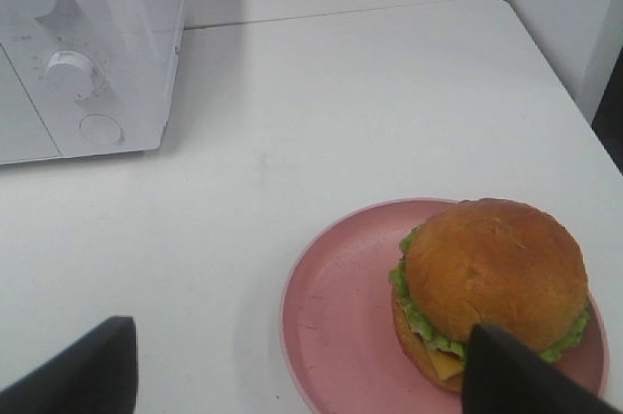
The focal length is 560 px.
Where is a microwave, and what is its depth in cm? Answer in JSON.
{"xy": [61, 58], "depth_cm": 44.0}
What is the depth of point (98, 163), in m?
0.547
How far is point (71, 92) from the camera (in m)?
0.457
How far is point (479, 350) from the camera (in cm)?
10.9
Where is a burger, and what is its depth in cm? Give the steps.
Location: (495, 275)
Opposite edges: (394, 317), (582, 259)
Span in pixels = sqrt((582 - 394)^2 + (317 - 259)^2) = 197 px
True span: about 11.5 cm
Depth = focal length * true span / span in pixels = 560 * 11.5 / 197 = 32.7 cm
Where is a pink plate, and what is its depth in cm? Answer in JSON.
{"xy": [339, 335], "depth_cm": 38.9}
